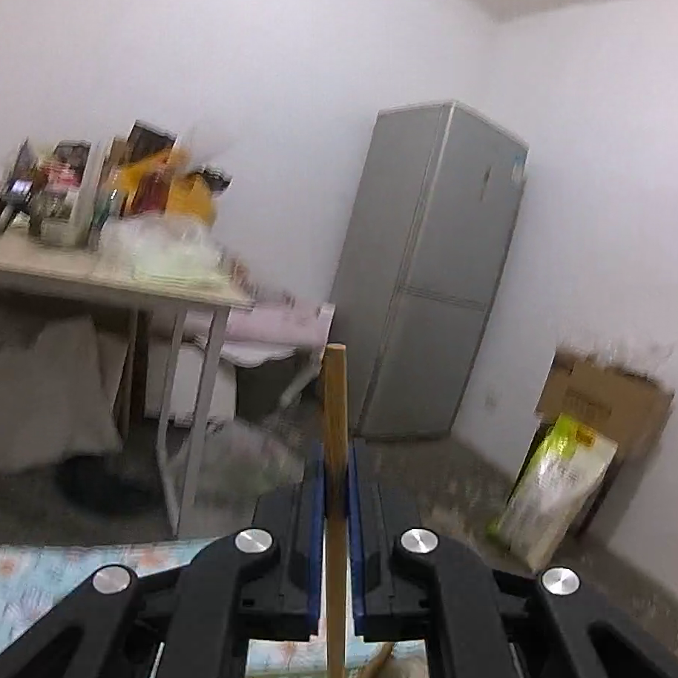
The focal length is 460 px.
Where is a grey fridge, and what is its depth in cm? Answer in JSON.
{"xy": [443, 176], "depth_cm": 192.6}
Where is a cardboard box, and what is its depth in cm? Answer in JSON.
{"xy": [629, 407], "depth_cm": 141.4}
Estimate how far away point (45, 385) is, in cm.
121.7
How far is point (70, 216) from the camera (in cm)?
108.3
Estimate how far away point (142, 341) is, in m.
1.698
